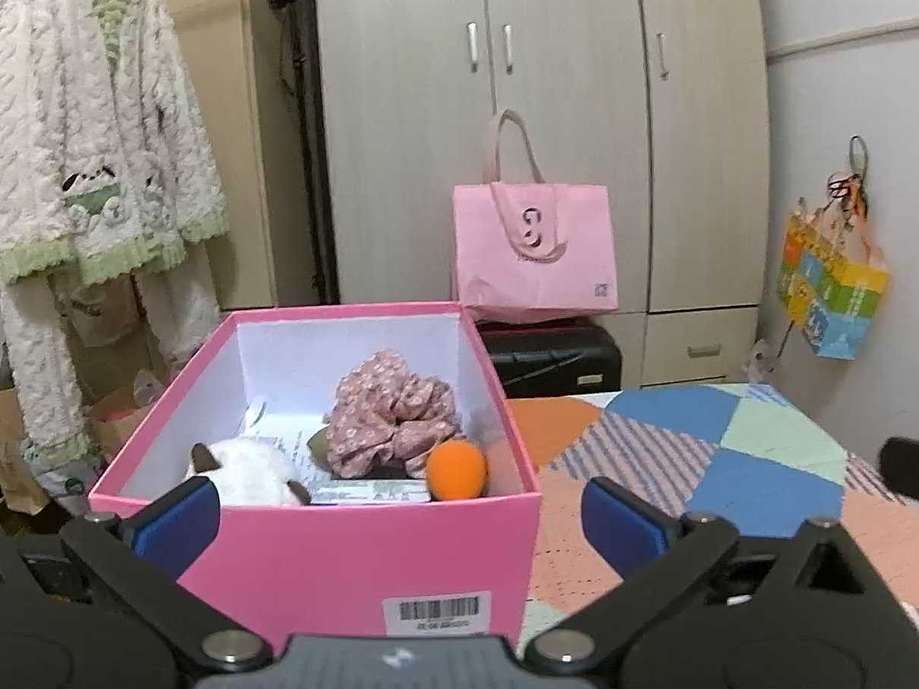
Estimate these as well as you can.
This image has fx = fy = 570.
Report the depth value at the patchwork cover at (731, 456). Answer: 40.3 centimetres
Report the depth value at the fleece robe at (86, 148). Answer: 78.6 centimetres
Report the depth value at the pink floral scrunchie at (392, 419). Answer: 39.7 centimetres
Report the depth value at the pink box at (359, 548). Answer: 22.4 centimetres
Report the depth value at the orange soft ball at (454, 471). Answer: 35.2 centimetres
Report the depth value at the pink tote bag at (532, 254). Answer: 103.1 centimetres
